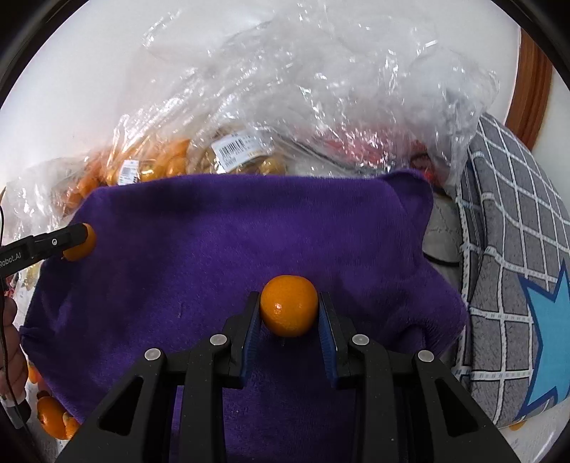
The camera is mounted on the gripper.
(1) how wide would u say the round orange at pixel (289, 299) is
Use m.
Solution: Approx. 0.029 meters
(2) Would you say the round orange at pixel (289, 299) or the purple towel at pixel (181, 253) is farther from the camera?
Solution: The purple towel
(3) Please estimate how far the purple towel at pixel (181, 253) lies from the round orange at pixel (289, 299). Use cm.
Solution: Approx. 10.6 centimeters
